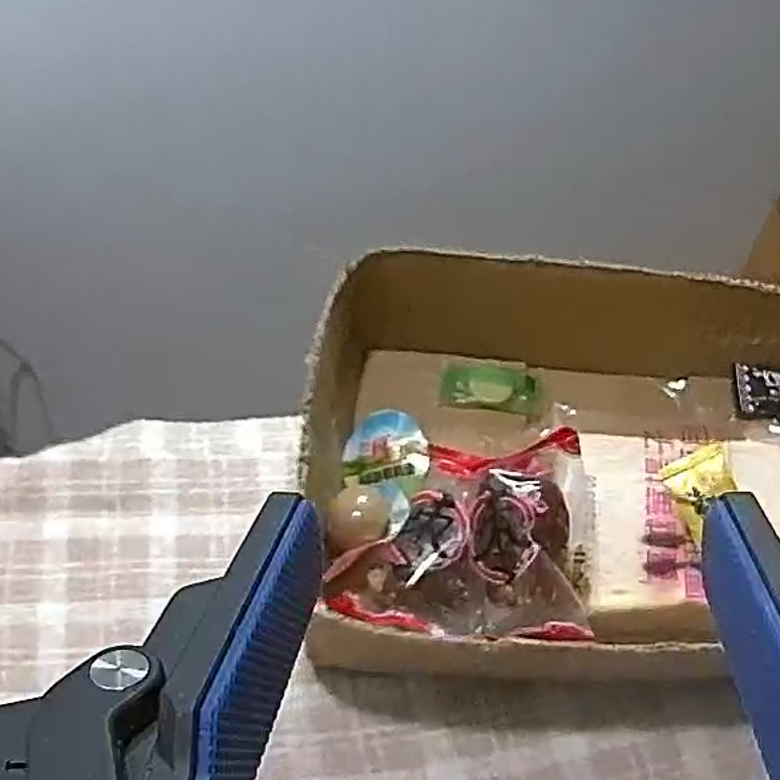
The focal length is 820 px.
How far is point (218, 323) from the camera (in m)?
0.873
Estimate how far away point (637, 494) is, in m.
0.306
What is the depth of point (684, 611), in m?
0.286
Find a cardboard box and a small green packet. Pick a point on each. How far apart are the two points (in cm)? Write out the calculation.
Cardboard box: pixel (605, 334), depth ≈ 38.6 cm
Small green packet: pixel (464, 382), depth ≈ 37.6 cm
Gap across the image ≈ 7.0 cm
Depth gap = 38.6 − 37.6 = 1.0 cm
Straight-line distance = √(gap across the image² + depth gap²) = √(7.0² + 1.0²) = 7.1 cm
